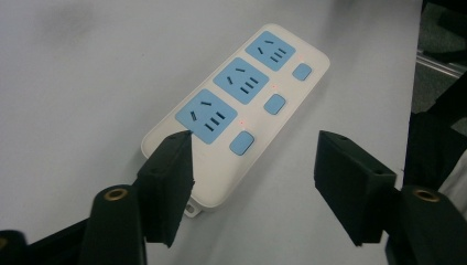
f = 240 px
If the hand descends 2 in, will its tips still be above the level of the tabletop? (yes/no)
yes
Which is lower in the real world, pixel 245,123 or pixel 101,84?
pixel 101,84
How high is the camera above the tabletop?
~7.3 in
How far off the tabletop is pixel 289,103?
~1.1 in
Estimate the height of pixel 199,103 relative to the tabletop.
~1.2 in
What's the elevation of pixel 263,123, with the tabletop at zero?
~1.1 in
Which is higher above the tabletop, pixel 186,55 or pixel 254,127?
pixel 254,127
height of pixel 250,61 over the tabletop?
~1.2 in
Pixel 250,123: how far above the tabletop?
~1.1 in
